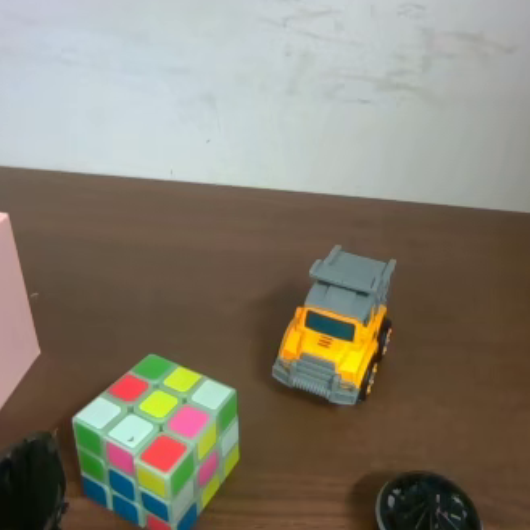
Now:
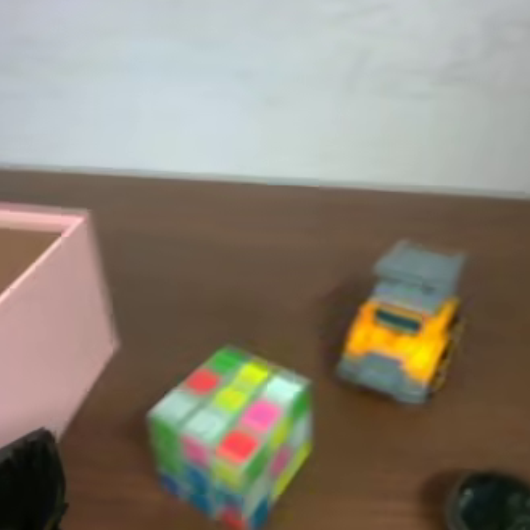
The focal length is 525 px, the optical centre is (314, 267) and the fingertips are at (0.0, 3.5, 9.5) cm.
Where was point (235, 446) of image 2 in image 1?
[162, 453]
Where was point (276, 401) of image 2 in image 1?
[204, 407]
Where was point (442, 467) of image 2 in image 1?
[372, 469]
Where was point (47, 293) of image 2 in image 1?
out of view
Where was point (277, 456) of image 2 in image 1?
[206, 462]
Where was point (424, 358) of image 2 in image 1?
[356, 361]
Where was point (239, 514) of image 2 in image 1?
[165, 522]
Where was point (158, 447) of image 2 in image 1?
[84, 453]
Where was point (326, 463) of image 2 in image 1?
[257, 466]
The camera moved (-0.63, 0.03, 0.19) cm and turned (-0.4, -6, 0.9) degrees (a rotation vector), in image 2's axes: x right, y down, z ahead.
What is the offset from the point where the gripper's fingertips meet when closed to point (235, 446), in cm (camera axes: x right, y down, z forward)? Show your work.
In image 1: (162, 453)
Lens distortion: small, but the point shifts too little to triangulate reliably
Depth by eye ≈ 23.2 cm
Right of the camera = (x − centre x) × depth ÷ focal length = (235 − 314) × 23.2 ÷ 525 = -3.5 cm
Down from the camera = (y − centre y) × depth ÷ focal length = (446 − 267) × 23.2 ÷ 525 = 7.9 cm
From the fingertips = (right, down, depth) − fingertips = (-3.5, 7.9, 23.2) − (0.0, 3.5, 9.5) = (-3.5, 4.4, 13.7) cm
Is that point where the fingertips would close? no
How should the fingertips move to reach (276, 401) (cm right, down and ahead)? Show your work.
In image 1: (204, 407)
Lens distortion: small
With the camera's turn undone = (204, 407) rotated by (0.4, 6, -0.9) degrees = (263, 402)
Shift in x = 263 − 276 = -13 px
Pixels from centre = 263 − 314 = -51 px
Depth = (focal length × move right − pixels from centre × move ahead) ÷ shift = (525 × (-0.63) − (-51) × 0.19) ÷ (-13) = (-330.75 − (-9.69)) ÷ (-13) = -321.06 ÷ (-13) = 24.7 cm
Right of the camera = (x − centre x) × depth ÷ focal length = (276 − 314) × 24.7 ÷ 525 = -1.8 cm
Down from the camera = (y − centre y) × depth ÷ focal length = (401 − 267) × 24.7 ÷ 525 = 6.3 cm
From the fingertips = (right, down, depth) − fingertips = (-1.8, 6.3, 24.7) − (0.0, 3.5, 9.5) = (-1.8, 2.8, 15.2) cm
Is that point where the fingertips would close? no
